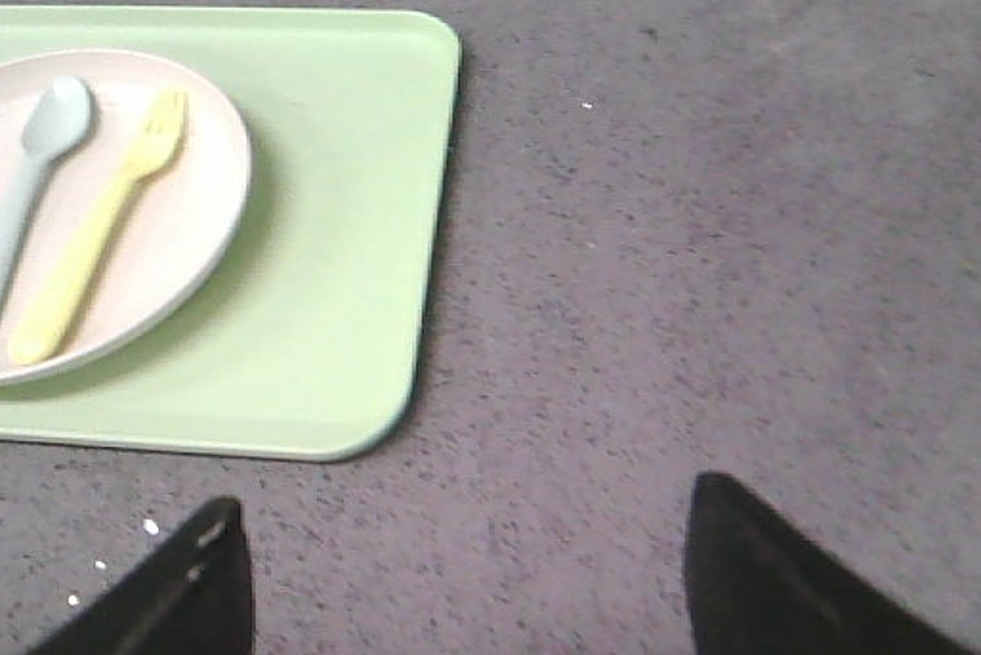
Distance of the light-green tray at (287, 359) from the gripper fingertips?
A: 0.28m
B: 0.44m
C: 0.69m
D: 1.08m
A

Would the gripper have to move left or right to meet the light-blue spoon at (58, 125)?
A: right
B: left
B

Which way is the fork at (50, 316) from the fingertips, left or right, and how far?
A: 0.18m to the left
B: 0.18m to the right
A

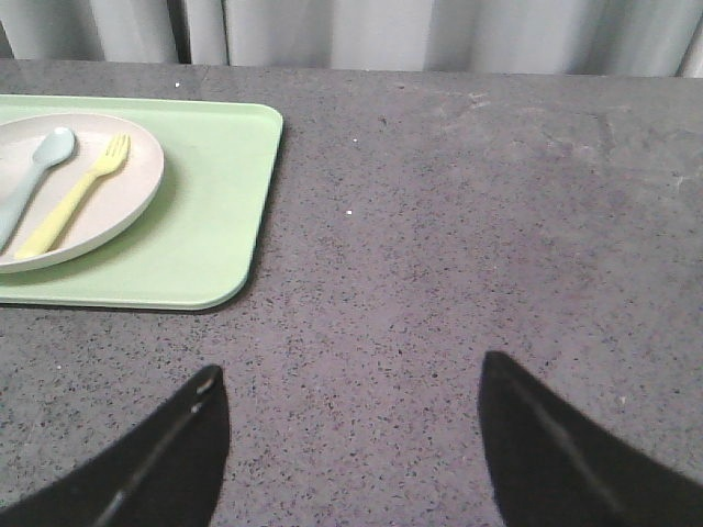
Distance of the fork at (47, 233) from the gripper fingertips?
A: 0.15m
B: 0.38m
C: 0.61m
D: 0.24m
B

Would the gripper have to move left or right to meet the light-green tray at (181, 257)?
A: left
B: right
A

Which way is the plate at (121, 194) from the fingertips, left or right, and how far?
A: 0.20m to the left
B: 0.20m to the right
A

